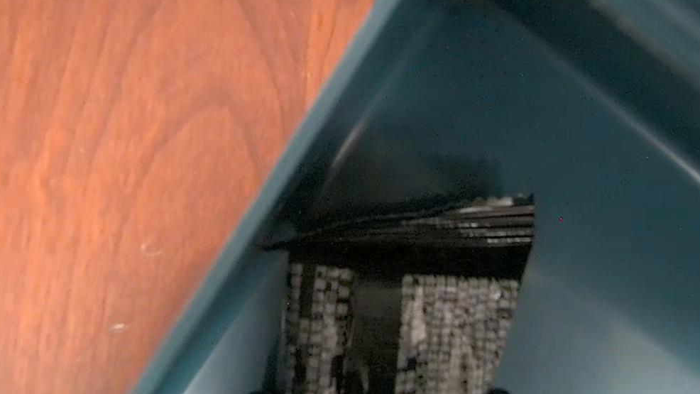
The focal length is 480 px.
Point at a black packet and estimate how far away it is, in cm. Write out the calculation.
Location: (401, 356)
Opposite edges: (283, 387), (488, 392)
Span in pixels = √((488 − 283)² + (392 − 387)²) = 205 px
Physical span ≈ 3.5 cm
Depth = focal length × physical span ÷ span in pixels = 480 × 3.5 ÷ 205 = 8.2 cm
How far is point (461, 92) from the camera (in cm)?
10.8
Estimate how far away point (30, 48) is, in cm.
10.3
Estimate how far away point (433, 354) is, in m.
0.08
